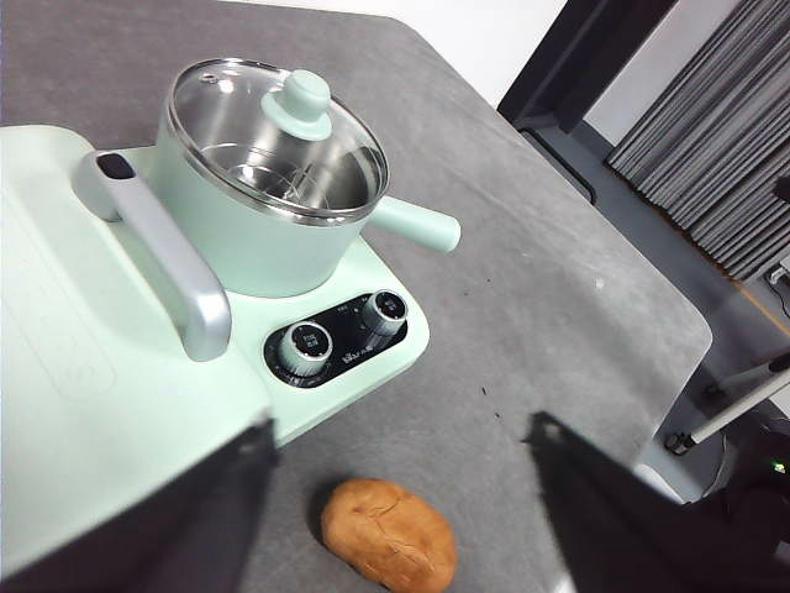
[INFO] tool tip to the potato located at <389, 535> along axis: 17 cm
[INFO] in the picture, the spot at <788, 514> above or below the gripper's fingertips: Below
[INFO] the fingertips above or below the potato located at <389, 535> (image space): Above
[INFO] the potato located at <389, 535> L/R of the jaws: Left
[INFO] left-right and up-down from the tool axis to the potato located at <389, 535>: 1 cm to the left / 19 cm down
